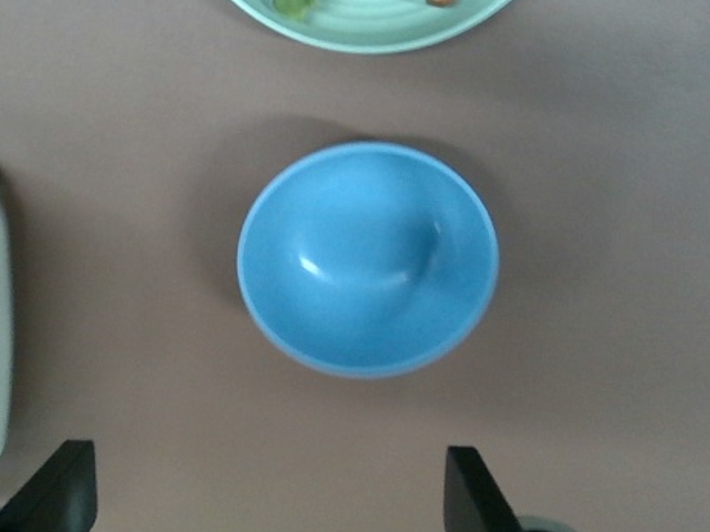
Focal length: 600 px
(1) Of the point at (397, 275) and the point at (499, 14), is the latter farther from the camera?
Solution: No
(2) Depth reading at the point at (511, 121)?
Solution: Around 33.7 cm
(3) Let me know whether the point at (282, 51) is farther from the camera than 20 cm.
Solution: Yes
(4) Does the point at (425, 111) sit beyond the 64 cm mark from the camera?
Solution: No
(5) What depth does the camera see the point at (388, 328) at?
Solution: Around 36.6 cm
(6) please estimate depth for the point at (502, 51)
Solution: Around 31.9 cm
